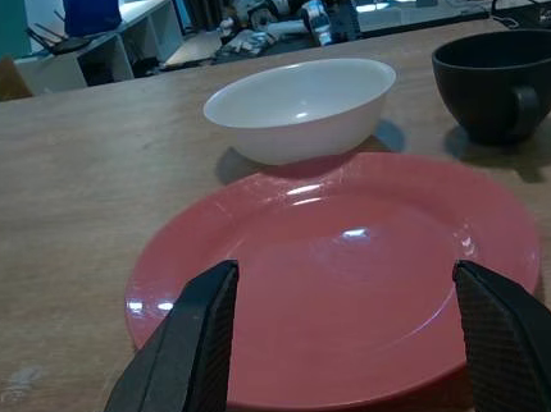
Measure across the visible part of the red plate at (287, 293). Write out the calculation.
Physical size ≈ 20.3 cm
Opposite edges: (127, 324), (539, 245)
Size in pixels = √((539 - 127)² + (324 - 245)²) = 420 px
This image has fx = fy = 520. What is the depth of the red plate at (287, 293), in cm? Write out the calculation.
Depth = focal length · physical size / size in pixels = 520 · 20.3 / 420 = 25.1 cm
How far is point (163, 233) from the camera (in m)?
0.322
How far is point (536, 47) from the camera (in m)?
0.386
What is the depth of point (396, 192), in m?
0.328
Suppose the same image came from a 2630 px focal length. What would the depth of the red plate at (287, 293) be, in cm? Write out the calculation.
Depth = focal length · physical size / size in pixels = 2630 · 20.3 / 420 = 127.1 cm
